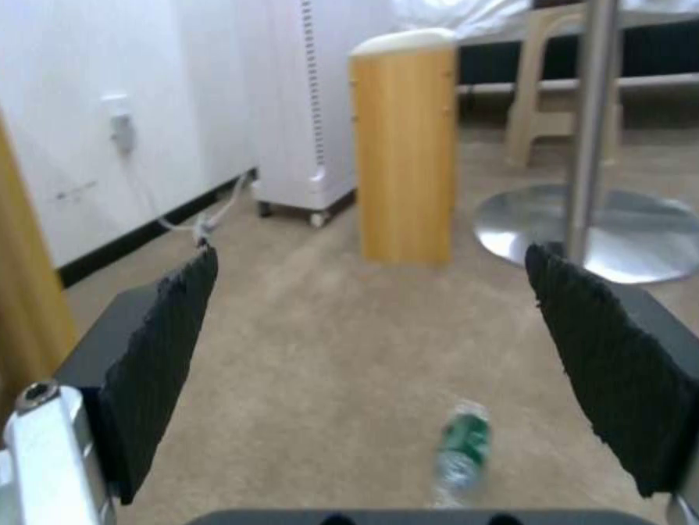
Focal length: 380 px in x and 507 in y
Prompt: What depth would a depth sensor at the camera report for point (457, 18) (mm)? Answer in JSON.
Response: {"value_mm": 1885}

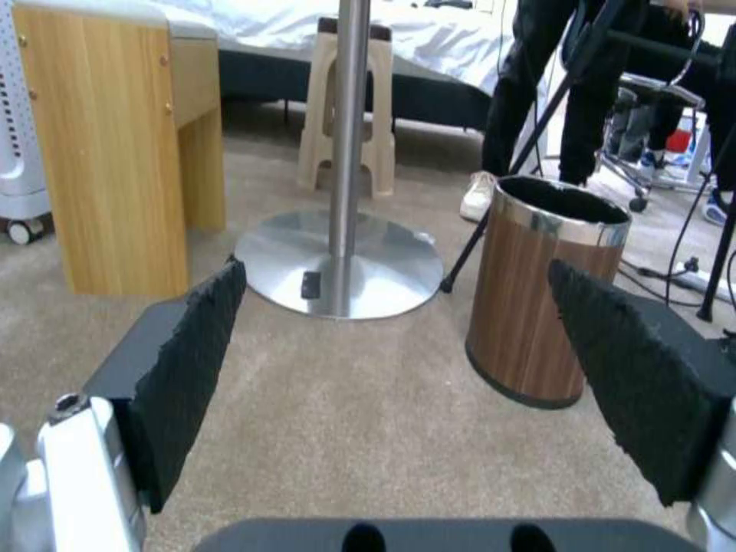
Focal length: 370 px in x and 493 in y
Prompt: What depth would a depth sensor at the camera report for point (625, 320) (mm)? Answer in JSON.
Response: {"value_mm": 93}

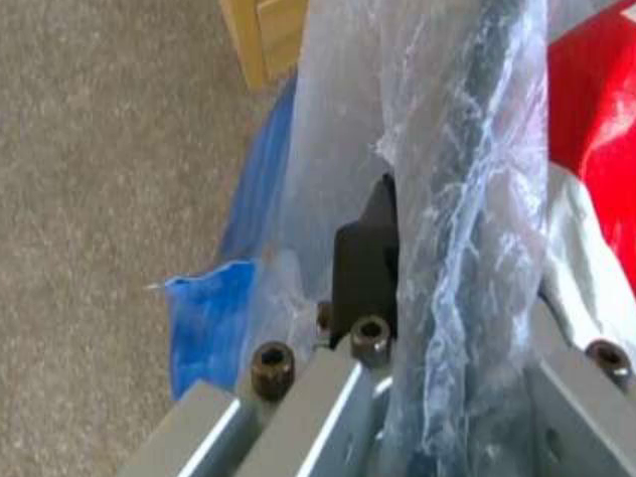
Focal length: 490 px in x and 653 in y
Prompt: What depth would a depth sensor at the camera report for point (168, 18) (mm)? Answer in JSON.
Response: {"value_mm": 394}

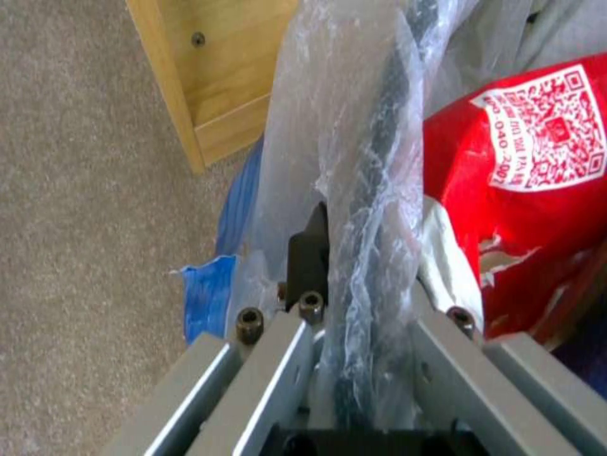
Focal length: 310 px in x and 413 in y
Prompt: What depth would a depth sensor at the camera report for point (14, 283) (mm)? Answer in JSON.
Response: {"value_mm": 333}

